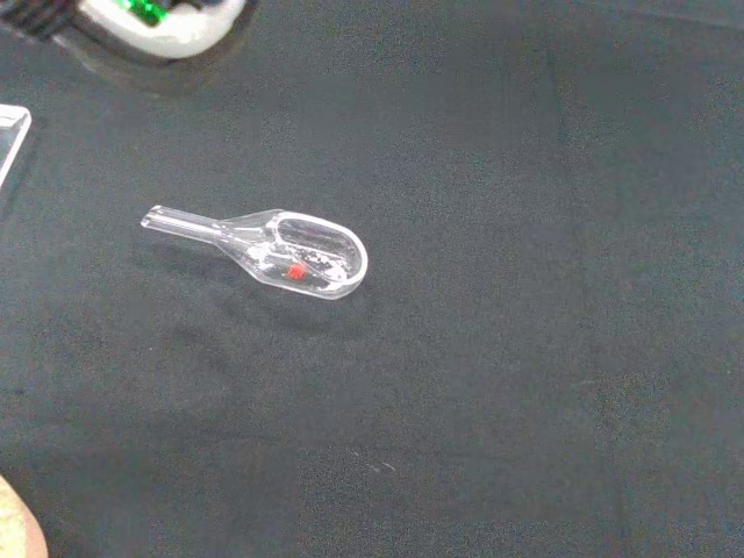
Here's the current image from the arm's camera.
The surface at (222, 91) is 0.000 m above the table.
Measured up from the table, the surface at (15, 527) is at 0.028 m.
